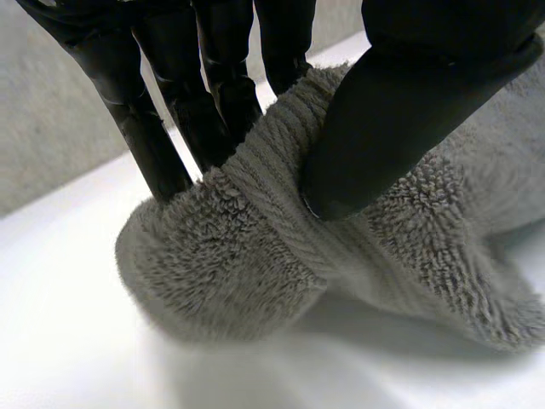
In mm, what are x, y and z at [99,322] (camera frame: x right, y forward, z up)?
(-166, 317, -110)

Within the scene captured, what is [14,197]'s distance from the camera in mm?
571

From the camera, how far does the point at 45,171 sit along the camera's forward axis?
0.588 metres

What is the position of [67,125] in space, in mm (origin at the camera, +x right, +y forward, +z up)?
(-364, 587, 145)

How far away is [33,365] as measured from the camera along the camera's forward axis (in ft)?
0.975

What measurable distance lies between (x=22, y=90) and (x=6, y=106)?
0.114 ft

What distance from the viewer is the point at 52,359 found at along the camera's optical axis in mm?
298

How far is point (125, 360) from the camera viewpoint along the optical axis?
27.7 cm

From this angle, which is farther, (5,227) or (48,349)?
(5,227)

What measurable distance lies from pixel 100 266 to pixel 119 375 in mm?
156

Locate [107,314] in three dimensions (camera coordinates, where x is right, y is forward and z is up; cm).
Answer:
(-16.0, 32.1, -10.4)

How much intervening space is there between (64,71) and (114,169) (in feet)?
0.594

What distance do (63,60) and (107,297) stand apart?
1.450 feet

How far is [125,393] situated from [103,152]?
1.635 feet

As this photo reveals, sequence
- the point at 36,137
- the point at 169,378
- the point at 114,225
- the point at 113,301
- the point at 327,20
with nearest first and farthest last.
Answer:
1. the point at 169,378
2. the point at 113,301
3. the point at 114,225
4. the point at 36,137
5. the point at 327,20

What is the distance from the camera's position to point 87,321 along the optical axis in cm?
32.2

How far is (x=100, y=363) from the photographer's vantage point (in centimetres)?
28.1

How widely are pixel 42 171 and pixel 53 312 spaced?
1.129 ft

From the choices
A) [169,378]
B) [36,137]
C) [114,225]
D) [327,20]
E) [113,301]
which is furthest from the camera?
[327,20]

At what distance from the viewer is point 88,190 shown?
0.565 m

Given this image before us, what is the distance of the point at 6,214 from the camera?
57.3cm

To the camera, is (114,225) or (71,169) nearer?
(114,225)
